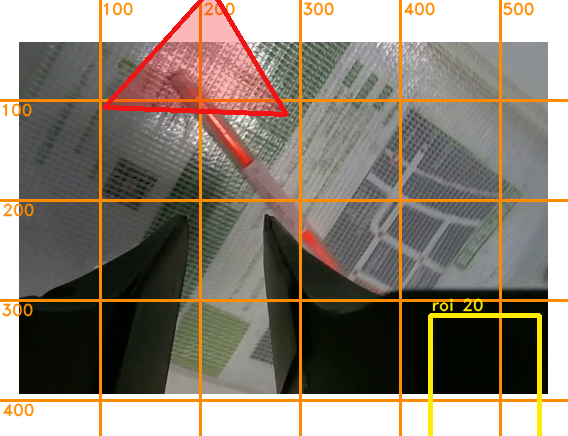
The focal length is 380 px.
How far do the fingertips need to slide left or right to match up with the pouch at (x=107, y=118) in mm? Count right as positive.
-54

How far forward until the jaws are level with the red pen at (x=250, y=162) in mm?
44

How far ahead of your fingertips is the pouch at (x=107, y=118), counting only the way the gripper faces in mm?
46

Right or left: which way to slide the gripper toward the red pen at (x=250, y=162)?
right

